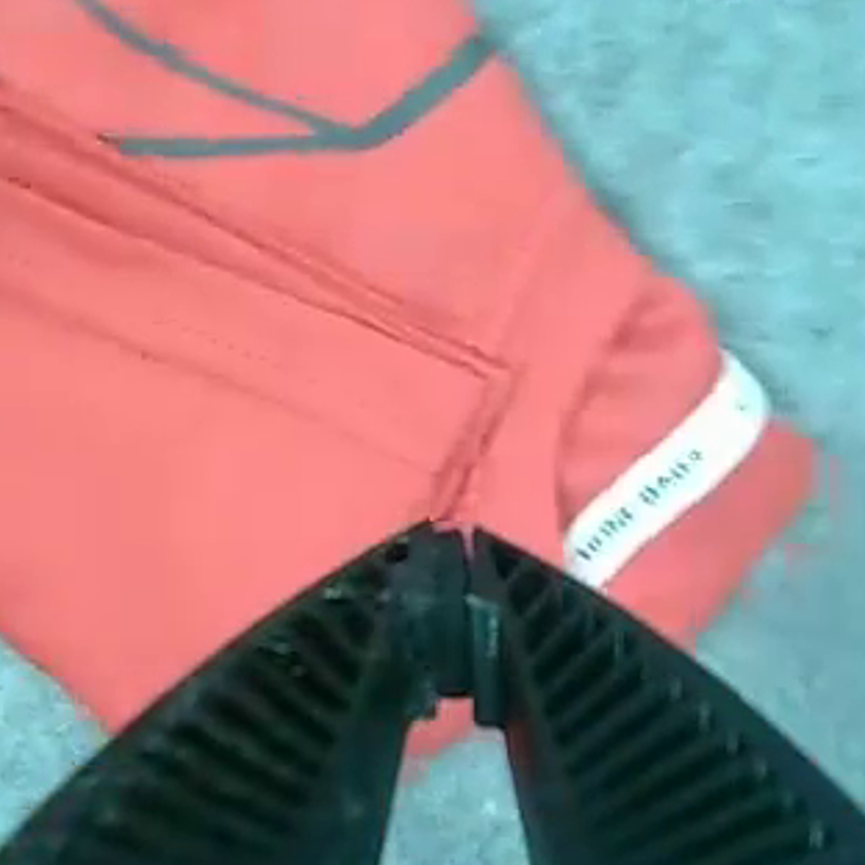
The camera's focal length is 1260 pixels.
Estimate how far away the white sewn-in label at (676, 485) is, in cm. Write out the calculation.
Actual size ≈ 1.2 cm
Edge pixels: (644, 456), (695, 503)
Size in pixels = √((695 - 644)² + (503 - 456)²) = 69 px
Depth = focal length × actual size / size in pixels = 1260 × 1.2 / 69 = 21.9 cm
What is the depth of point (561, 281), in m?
0.203
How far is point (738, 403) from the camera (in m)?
0.209
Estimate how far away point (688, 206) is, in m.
0.217
